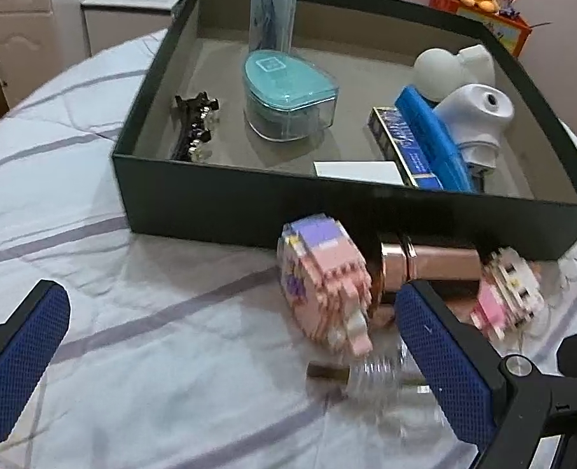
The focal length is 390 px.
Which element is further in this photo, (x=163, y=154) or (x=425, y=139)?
(x=425, y=139)

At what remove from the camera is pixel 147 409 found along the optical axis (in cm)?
14.1

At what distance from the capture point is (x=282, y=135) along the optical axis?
231 mm

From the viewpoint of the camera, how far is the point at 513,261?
0.616ft

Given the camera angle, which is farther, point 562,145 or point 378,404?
point 562,145

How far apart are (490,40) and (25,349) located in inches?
15.68

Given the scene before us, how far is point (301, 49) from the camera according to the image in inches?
12.33

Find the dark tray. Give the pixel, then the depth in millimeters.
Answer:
(302, 209), 170 millimeters

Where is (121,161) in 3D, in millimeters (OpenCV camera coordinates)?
(-68, -29, 148)

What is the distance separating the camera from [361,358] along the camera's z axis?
155 millimetres

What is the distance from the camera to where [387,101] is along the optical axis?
289 millimetres

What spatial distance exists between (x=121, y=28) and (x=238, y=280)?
108.4cm

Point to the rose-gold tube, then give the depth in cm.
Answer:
[423,263], 16.0 cm

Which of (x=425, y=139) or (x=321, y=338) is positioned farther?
(x=425, y=139)

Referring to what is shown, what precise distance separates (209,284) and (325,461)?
3.80 inches

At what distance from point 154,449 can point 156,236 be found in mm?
105

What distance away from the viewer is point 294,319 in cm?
17.7

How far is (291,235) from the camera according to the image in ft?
0.53

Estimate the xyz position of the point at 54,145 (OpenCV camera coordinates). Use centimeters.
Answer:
(-14.4, -5.2, 20.7)
